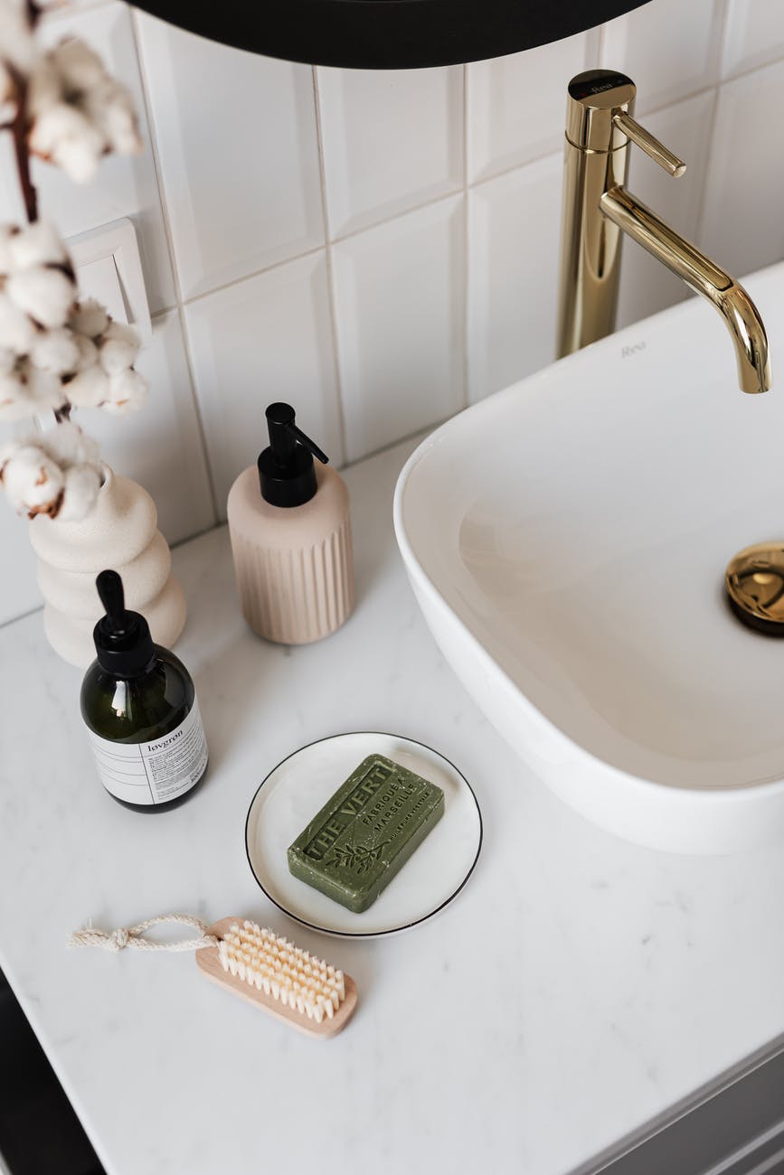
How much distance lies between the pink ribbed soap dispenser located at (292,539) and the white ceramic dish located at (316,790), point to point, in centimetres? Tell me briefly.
Close to 15.3 cm.
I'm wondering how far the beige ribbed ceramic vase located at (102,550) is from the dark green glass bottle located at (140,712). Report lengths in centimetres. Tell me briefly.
Close to 10.7 cm.
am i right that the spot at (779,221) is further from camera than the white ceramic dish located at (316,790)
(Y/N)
Y
